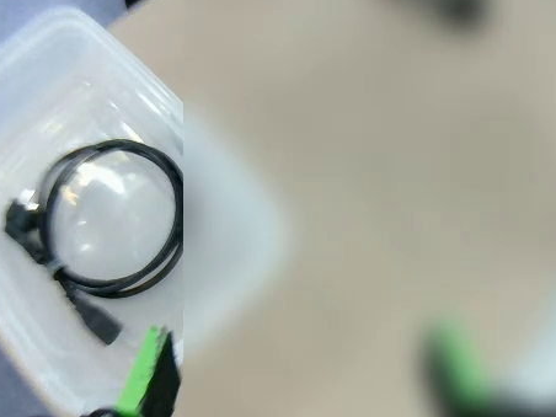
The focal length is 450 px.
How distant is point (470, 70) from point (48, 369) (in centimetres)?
52.6

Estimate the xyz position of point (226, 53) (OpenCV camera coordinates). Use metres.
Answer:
(-0.059, -0.176, 0.486)

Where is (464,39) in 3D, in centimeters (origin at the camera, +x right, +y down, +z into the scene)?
(23.2, -21.4, 50.2)

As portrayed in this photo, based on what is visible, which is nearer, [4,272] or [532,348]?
[4,272]

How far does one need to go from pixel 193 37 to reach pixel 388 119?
244 mm

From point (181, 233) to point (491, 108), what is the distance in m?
0.368

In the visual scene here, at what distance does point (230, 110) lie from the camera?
0.461 meters

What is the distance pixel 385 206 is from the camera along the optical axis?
1.404ft

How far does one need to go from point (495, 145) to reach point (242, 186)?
280mm

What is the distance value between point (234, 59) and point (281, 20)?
8.0 centimetres

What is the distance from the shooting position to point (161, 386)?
123mm

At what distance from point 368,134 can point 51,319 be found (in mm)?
355

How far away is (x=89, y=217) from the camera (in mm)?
410

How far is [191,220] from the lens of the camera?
414 mm

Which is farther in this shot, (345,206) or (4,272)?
(345,206)

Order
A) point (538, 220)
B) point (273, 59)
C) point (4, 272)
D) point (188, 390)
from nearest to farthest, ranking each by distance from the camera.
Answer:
point (4, 272) < point (188, 390) < point (538, 220) < point (273, 59)

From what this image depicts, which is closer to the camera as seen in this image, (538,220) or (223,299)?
(223,299)

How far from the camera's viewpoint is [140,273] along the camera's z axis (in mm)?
374

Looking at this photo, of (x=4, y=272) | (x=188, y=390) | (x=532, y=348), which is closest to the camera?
(x=4, y=272)

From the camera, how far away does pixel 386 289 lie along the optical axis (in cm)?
40.1

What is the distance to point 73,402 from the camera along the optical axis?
0.259m

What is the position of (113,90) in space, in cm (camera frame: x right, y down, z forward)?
(-17.5, -12.5, 44.2)

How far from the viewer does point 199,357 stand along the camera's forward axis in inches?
14.91
